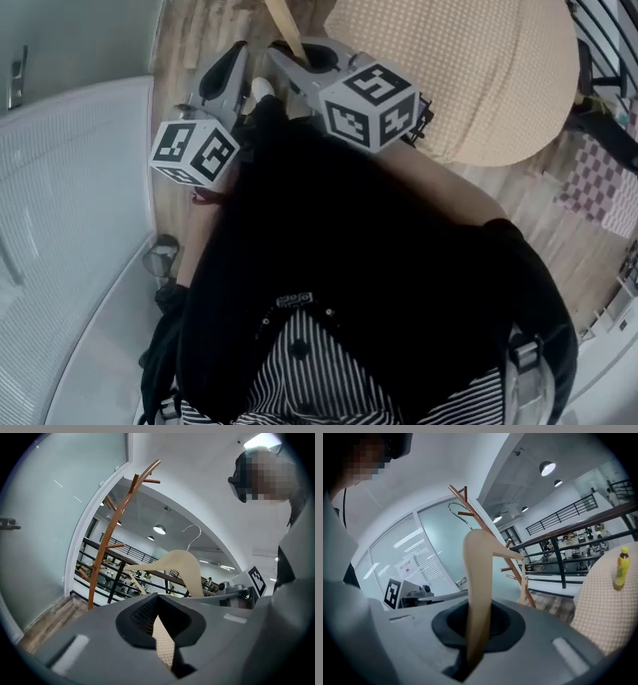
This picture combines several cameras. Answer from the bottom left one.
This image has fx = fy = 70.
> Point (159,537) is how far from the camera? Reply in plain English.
Around 6.57 meters.
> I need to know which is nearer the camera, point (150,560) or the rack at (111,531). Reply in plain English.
the rack at (111,531)
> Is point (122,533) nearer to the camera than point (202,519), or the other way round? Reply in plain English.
Going with point (202,519).
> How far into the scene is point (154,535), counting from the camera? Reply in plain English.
It's 6.47 meters away.
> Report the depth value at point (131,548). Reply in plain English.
I'd say 6.84 meters.
